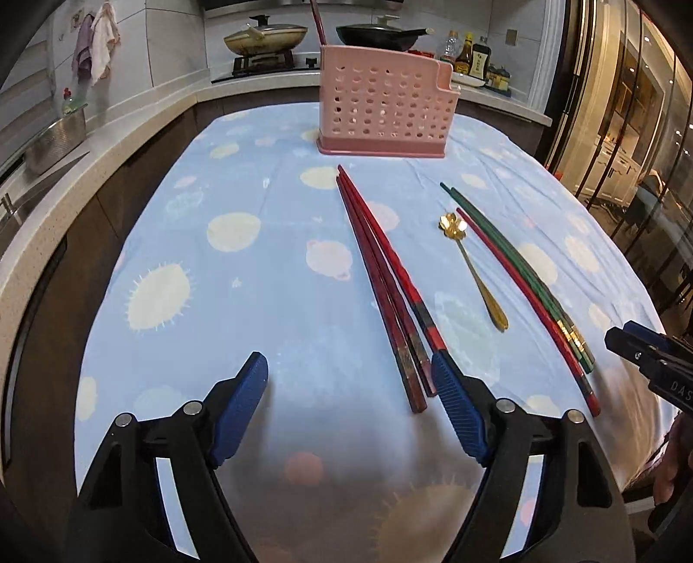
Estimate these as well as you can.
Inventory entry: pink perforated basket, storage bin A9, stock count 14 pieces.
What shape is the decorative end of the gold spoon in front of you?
A flower
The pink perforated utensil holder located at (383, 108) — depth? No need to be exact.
11 inches
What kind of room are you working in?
A kitchen
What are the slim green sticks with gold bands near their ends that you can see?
They are chopsticks.
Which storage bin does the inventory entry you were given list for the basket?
The entry lists storage bin A9.
